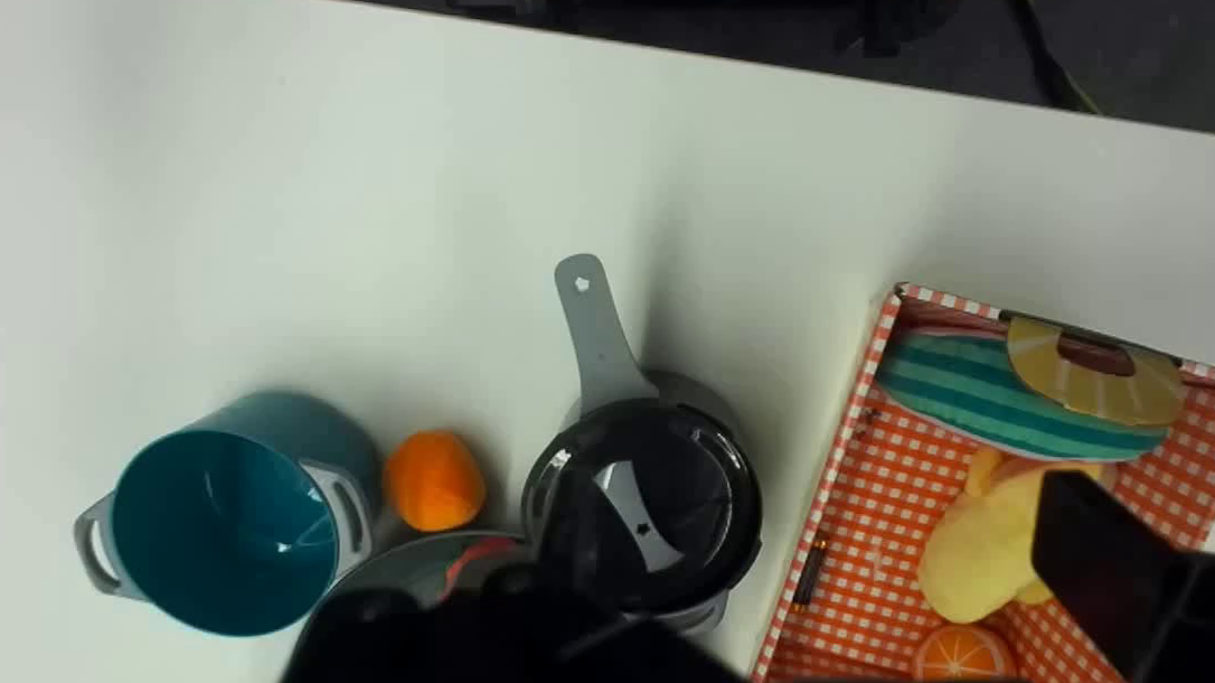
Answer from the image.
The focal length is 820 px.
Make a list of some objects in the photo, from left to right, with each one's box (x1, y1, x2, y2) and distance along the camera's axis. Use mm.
orange toy fruit: [384, 430, 487, 532]; 442 mm
gray pot lid: [524, 400, 761, 614]; 386 mm
teal striped pouch: [876, 333, 1168, 461]; 368 mm
orange toy fruit: [913, 625, 1017, 682]; 465 mm
yellow plush toy: [919, 447, 1113, 624]; 433 mm

